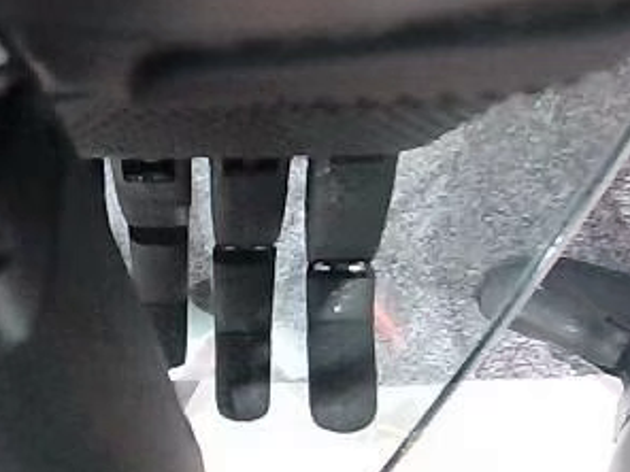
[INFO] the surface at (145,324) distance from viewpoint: 67 millimeters.
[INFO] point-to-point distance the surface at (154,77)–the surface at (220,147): 27 millimeters.
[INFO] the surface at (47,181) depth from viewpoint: 55 millimeters.
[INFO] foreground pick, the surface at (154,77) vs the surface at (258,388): The surface at (154,77).
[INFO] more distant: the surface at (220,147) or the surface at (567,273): The surface at (567,273).
